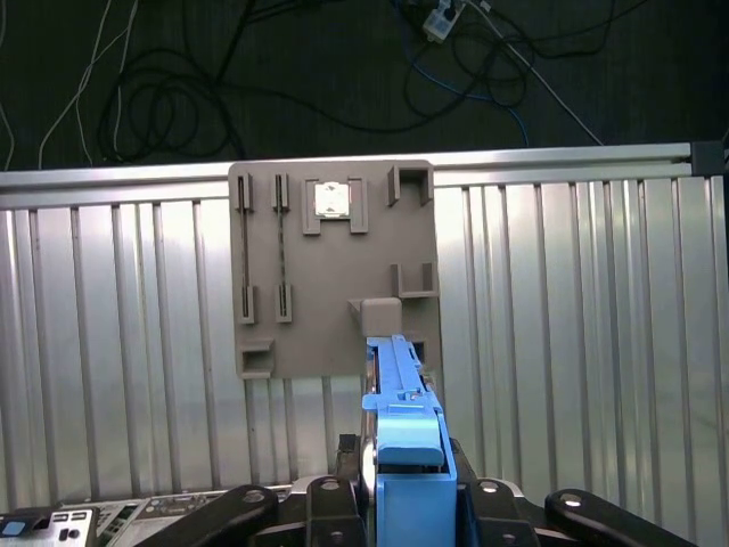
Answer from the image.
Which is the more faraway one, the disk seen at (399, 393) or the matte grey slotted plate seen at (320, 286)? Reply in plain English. Of the disk seen at (399, 393) and the matte grey slotted plate seen at (320, 286), the more remote from the camera is the matte grey slotted plate.
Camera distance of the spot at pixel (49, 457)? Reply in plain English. The distance between the lens and the spot at pixel (49, 457) is 0.447 m.
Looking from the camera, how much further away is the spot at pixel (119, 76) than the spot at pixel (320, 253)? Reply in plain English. The range offset of the spot at pixel (119, 76) beyond the spot at pixel (320, 253) is 0.806 m.
